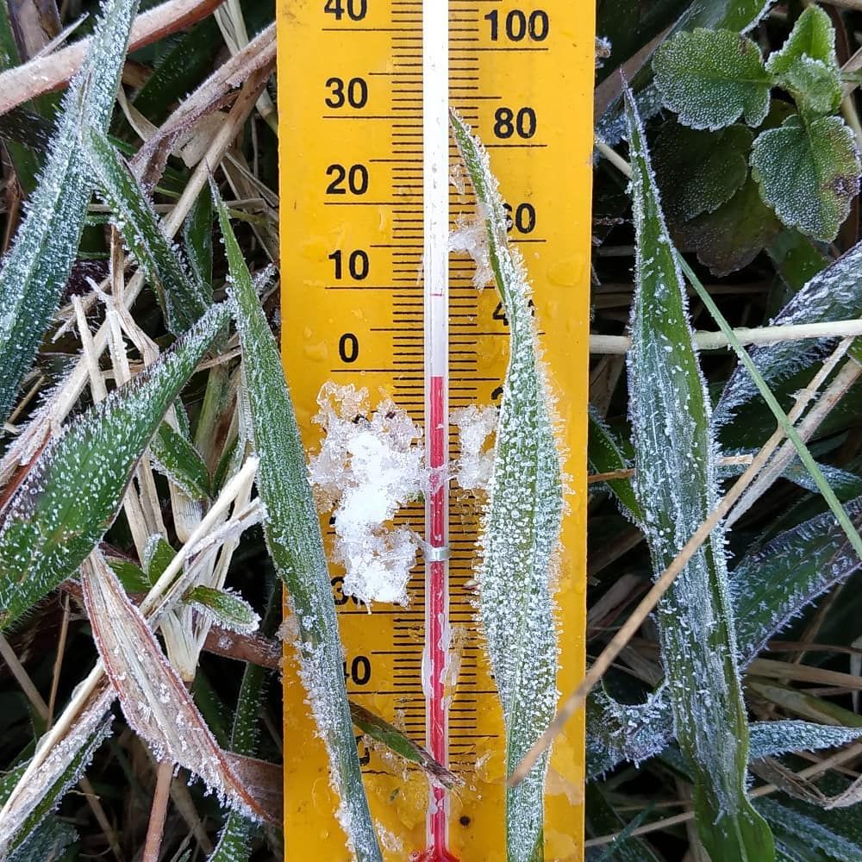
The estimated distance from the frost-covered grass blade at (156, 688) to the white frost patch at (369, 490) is 1.5 inches.
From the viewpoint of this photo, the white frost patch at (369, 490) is 6.5 inches away.
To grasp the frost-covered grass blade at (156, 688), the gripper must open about 0.3 inches.
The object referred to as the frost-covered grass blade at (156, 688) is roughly 1.5 inches long.
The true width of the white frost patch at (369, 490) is 0.6 inches.
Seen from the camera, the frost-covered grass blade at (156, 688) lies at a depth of 5.9 inches.
